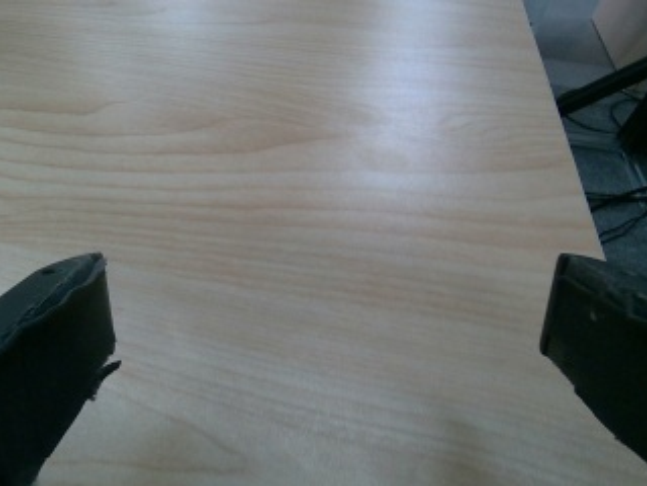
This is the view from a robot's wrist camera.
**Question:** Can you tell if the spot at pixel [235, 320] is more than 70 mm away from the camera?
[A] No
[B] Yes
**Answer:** [B] Yes

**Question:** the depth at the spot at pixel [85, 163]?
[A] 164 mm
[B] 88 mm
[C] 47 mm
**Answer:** [A] 164 mm

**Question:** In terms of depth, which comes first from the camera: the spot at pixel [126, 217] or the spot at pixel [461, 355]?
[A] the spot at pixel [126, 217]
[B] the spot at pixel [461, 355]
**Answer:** [B] the spot at pixel [461, 355]

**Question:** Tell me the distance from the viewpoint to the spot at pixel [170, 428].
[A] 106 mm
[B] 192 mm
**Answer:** [A] 106 mm

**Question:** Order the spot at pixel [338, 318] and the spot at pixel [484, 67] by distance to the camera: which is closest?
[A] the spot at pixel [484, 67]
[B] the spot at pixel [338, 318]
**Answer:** [B] the spot at pixel [338, 318]

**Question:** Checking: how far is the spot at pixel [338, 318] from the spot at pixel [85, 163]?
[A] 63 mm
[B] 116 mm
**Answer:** [B] 116 mm

